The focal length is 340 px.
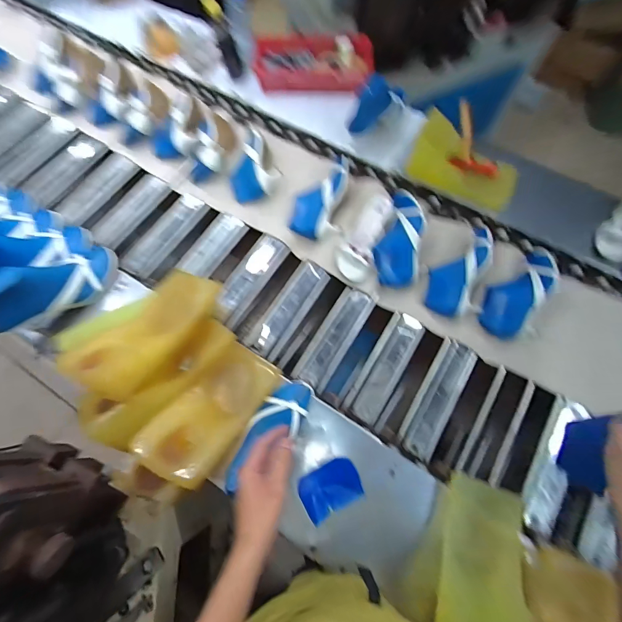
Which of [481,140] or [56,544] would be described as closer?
[56,544]

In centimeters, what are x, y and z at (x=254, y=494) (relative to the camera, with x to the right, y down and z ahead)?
(-7.2, 23.1, 43.1)

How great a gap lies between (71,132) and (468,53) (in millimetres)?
1227

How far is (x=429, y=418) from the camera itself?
0.709 m

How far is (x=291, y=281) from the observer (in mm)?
831

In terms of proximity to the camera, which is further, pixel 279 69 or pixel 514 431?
pixel 279 69

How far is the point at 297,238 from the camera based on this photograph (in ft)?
2.825

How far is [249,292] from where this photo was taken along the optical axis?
2.740 ft

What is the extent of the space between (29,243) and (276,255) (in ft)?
1.801

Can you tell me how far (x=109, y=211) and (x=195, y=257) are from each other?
277 millimetres

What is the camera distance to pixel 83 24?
112.4cm

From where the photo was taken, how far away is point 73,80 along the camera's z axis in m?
0.992

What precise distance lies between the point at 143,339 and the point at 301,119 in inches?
29.11

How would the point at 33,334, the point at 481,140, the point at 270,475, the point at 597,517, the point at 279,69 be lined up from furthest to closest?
the point at 481,140 > the point at 279,69 > the point at 33,334 > the point at 597,517 > the point at 270,475

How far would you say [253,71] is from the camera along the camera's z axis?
38.59 inches

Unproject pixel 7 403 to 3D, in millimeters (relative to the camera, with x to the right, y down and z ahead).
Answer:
(-1297, 393, 1463)

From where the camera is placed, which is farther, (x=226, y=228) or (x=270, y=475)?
(x=226, y=228)

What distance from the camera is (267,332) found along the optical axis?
2.769ft

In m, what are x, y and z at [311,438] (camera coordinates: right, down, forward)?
(0.001, 0.255, 0.686)

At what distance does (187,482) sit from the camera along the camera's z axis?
0.573 m

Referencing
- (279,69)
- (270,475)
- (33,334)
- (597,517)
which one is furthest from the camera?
(279,69)

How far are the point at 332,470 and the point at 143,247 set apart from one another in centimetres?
69.6

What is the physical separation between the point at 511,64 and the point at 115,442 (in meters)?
1.724
